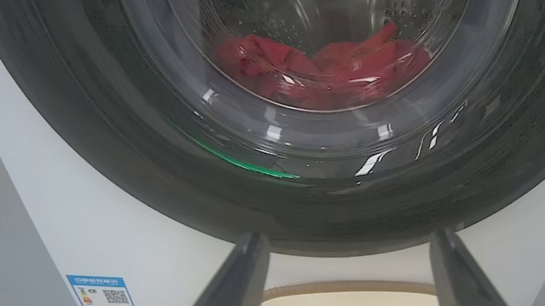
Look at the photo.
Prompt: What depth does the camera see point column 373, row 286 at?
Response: 45.9 centimeters.

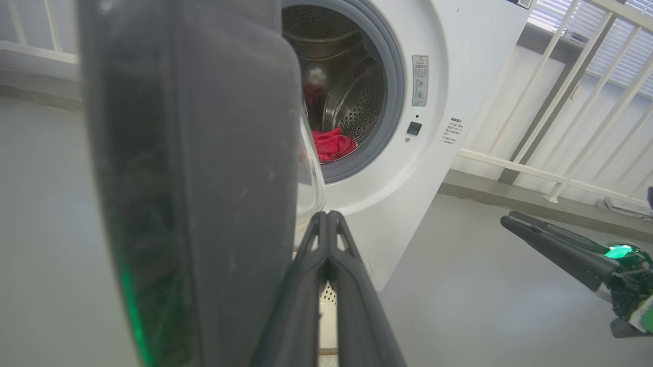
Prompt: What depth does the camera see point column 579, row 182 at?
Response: 139.8 centimeters.

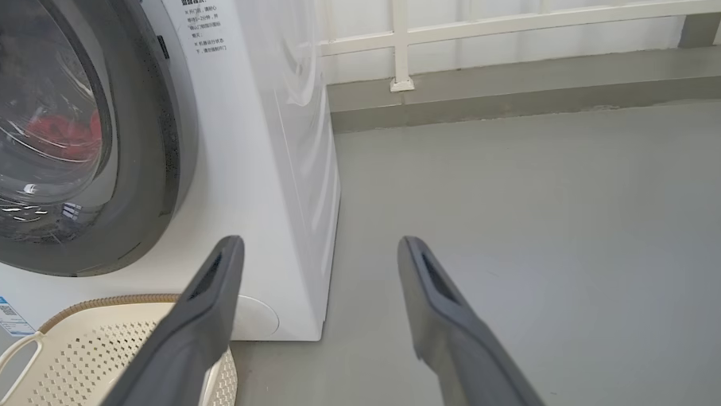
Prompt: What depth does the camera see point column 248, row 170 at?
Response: 39.8 centimeters.

